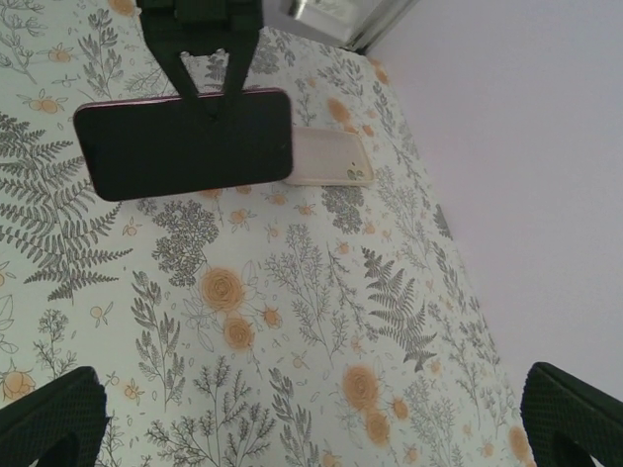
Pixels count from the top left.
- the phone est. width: 2.7 in
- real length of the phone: 5.7 in
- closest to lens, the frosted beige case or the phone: the phone
